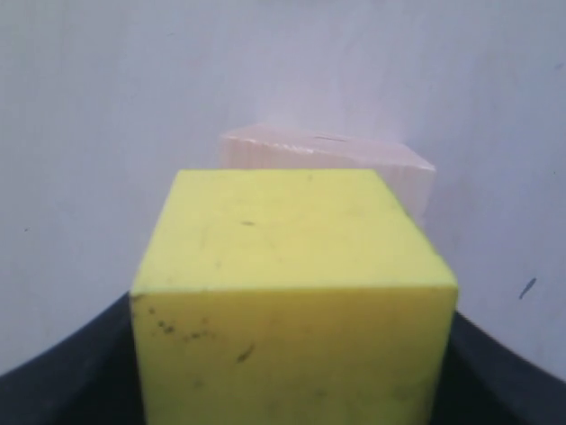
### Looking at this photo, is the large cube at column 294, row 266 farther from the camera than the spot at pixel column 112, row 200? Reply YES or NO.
NO

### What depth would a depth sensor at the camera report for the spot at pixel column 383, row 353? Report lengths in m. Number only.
0.07

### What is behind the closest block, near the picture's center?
It is a pale pinkish block, partly hidden from view.

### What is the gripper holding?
a yellow block

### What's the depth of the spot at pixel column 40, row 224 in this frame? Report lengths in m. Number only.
0.26

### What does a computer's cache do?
It keeps frequently used data close at hand so it can be accessed faster.

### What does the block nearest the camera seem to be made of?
painted wood, or possibly plastic

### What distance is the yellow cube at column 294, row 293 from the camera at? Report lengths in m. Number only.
0.07

